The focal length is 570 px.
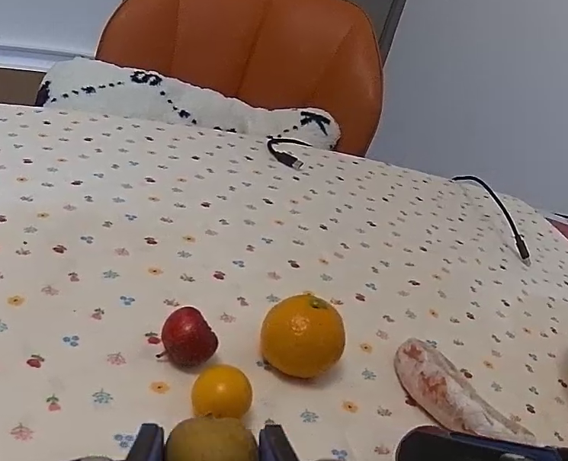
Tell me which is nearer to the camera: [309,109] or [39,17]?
[309,109]

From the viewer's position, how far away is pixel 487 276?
450 mm

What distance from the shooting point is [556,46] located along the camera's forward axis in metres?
1.228

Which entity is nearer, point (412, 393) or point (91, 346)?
point (91, 346)

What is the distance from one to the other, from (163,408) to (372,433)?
9.5 centimetres

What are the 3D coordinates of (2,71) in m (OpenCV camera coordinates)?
(-0.769, -0.471, 1.412)

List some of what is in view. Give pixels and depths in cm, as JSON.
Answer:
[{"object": "small orange", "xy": [222, 392], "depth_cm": 20.9}]

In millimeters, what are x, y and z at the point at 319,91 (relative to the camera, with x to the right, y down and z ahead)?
(62, -238, 948)

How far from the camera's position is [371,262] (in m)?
0.395

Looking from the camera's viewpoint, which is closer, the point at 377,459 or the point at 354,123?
the point at 377,459

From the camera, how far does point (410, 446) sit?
20.1 centimetres

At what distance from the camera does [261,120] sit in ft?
2.931

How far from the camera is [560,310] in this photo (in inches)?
17.48

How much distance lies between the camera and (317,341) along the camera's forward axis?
0.248 metres

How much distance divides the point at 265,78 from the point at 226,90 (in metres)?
0.072

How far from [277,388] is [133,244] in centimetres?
12.5

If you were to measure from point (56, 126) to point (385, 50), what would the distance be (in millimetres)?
1627

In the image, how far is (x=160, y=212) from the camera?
362 millimetres
